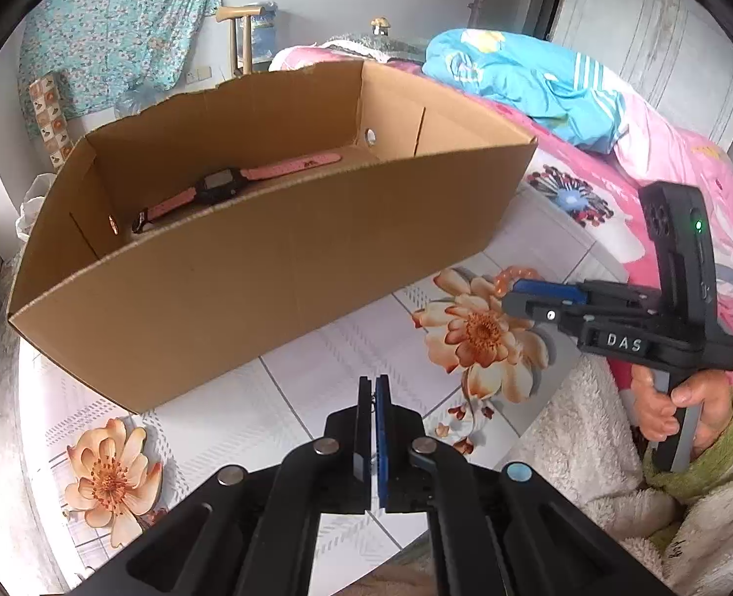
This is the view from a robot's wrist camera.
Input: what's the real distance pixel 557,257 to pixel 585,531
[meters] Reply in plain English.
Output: A string stretched from pixel 557,257 to pixel 585,531 would measure 0.259m.
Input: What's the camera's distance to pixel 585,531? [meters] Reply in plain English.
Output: Pixel 585,531 lies at roughly 0.038m from the camera.
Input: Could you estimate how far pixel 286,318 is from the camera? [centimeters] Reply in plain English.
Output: Relative to the camera, pixel 286,318 sits at a depth of 15.7cm.
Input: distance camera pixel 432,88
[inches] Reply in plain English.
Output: Seen from the camera, pixel 432,88 lies at a depth of 8.3in.
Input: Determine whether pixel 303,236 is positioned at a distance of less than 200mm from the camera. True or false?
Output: True.
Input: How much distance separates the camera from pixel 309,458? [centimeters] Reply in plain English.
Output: Seen from the camera, pixel 309,458 lies at a depth of 7.1cm.
